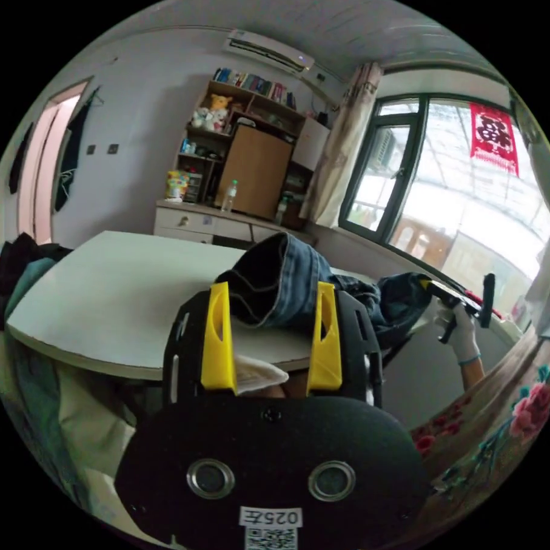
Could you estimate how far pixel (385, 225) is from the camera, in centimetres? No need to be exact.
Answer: 149 centimetres.
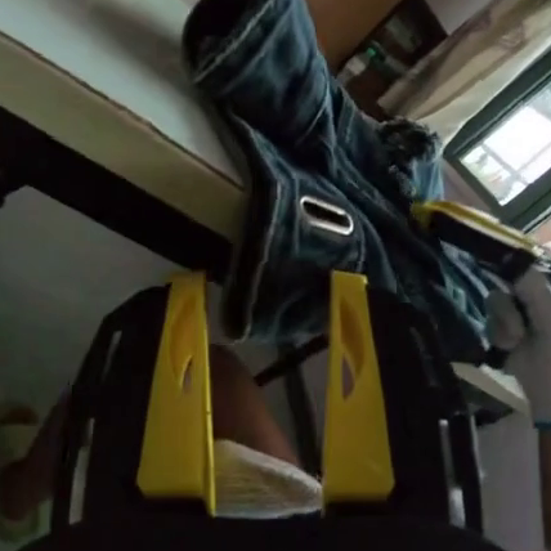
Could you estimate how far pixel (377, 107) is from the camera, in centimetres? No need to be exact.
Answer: 182 centimetres.
